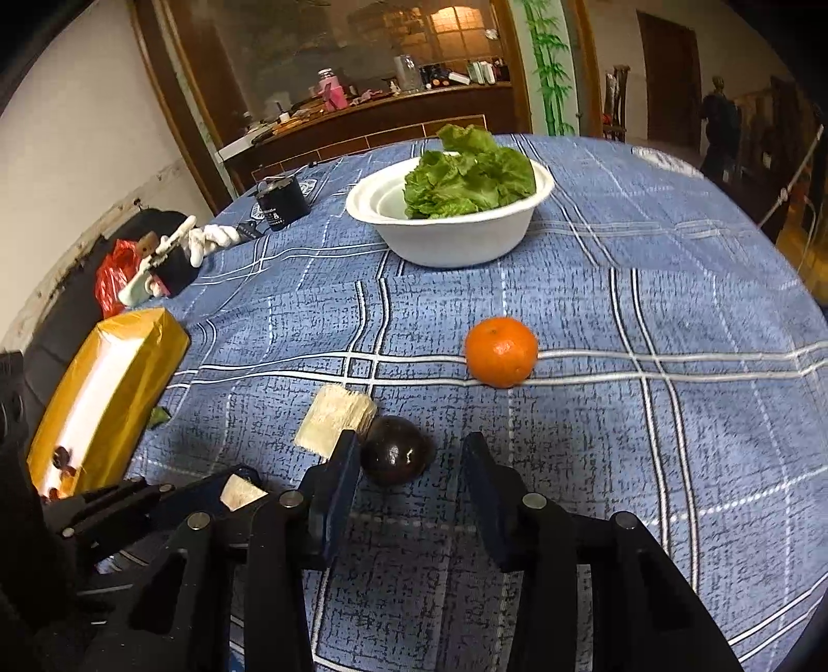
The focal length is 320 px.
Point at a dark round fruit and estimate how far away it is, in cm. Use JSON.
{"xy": [395, 456], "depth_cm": 11.6}
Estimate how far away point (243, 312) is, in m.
0.223
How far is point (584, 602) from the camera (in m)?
0.075
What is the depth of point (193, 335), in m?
0.243
